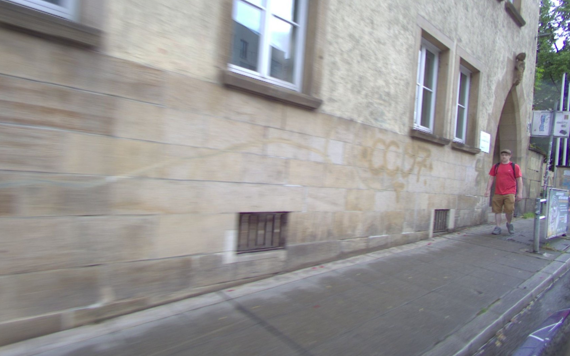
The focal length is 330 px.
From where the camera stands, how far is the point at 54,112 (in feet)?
7.69

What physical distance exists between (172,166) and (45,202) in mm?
987

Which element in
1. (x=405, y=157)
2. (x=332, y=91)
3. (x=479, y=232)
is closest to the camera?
(x=332, y=91)

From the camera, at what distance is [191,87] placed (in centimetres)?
305

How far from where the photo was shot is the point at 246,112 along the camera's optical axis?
11.4ft

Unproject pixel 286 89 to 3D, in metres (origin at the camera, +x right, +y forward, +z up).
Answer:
(0.02, 4.14, 1.07)

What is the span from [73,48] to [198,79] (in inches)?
40.5

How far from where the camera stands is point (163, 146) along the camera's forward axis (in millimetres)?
2903

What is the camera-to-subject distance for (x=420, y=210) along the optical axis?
6.21m

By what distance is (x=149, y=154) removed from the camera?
9.31 feet

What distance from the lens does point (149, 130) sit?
9.30 ft

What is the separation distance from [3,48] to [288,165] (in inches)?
107

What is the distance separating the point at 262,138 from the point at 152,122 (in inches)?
48.0

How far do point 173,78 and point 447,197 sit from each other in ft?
19.7

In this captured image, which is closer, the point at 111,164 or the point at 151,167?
the point at 111,164

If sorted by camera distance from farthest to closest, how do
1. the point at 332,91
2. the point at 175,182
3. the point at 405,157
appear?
the point at 405,157, the point at 332,91, the point at 175,182

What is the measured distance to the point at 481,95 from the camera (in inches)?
310

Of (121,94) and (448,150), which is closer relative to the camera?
(121,94)

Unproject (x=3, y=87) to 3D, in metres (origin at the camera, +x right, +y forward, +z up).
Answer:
(-1.87, 2.13, 0.58)

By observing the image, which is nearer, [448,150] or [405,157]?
[405,157]

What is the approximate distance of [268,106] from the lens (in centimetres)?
367

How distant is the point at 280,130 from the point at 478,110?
6.13m

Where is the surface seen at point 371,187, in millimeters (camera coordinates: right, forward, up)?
(1302, 5086, -132)
